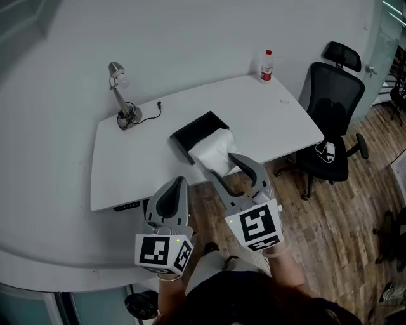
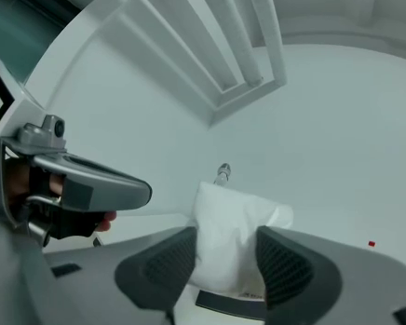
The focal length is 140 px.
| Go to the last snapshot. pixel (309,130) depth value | 66.0 centimetres |
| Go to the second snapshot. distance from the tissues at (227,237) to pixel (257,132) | 85.5 centimetres |
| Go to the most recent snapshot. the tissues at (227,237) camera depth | 10.4 centimetres |
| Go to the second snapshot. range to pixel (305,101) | 70.4 centimetres |
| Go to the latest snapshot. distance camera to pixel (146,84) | 67.0 centimetres |
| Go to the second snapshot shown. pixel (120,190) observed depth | 11.1 centimetres |
